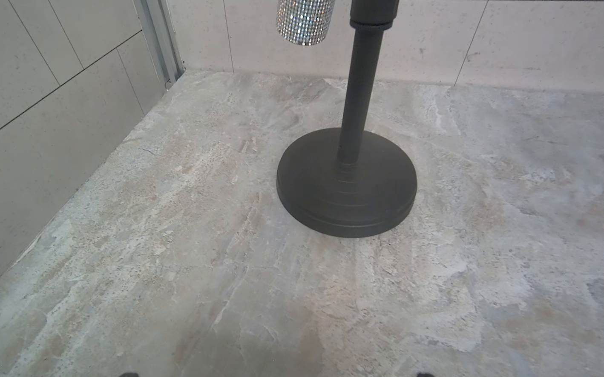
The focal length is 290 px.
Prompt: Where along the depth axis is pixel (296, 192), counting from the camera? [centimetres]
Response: ~22.9 cm.

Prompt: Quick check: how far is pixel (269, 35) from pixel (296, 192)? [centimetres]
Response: ~25.7 cm.

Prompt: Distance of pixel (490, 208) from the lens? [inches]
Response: ~9.2 in.

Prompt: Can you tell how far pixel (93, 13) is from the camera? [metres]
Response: ~0.311 m.

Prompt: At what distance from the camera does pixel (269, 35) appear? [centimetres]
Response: ~39.7 cm.

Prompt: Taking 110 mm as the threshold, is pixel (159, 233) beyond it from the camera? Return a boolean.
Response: True

